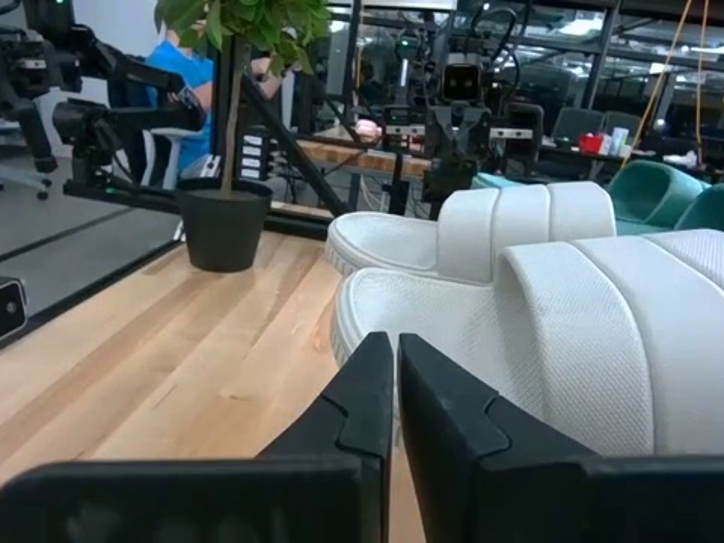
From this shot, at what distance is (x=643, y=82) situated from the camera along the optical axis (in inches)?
175.64

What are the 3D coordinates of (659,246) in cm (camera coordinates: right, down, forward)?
(9.4, -0.8, 15.5)

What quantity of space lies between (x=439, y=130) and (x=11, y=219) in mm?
3416

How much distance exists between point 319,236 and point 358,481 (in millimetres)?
756

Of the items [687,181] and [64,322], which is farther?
[64,322]

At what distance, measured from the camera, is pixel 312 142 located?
1.84 meters

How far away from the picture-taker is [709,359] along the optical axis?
0.11 meters

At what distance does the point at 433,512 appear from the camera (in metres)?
0.08

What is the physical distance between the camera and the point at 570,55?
455.9 centimetres

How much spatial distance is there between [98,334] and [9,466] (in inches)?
6.43

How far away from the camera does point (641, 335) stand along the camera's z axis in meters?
0.12

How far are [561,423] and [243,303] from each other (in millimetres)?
463

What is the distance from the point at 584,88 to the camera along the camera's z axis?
4.57 m

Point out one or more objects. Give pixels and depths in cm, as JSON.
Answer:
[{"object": "grey slides", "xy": [634, 347], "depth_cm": 11.8}]

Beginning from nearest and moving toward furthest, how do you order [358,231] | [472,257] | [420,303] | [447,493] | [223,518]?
[223,518], [447,493], [420,303], [472,257], [358,231]

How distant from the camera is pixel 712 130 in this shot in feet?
14.52

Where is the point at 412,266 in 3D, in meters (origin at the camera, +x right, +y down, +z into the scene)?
(0.022, -0.002, 0.218)

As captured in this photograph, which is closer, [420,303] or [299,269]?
[420,303]
